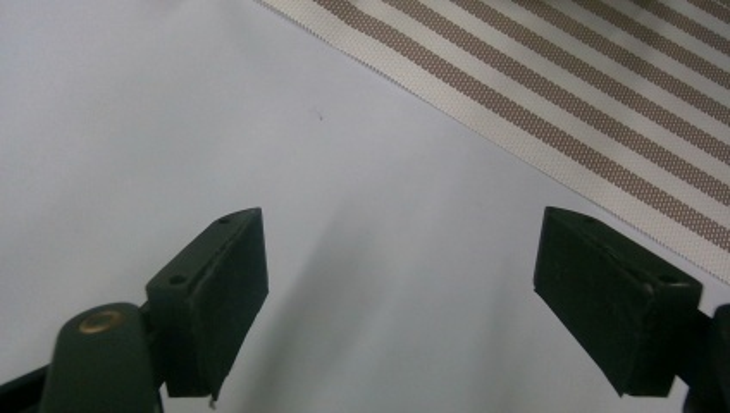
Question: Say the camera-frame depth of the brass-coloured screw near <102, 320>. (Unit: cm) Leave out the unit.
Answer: 6.3

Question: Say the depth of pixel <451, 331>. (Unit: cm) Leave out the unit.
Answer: 14.5

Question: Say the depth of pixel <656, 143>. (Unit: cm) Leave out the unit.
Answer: 18.3

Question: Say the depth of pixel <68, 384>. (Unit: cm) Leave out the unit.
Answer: 5.1

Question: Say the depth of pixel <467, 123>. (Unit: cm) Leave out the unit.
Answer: 17.3

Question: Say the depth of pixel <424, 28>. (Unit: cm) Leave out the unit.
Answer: 18.5

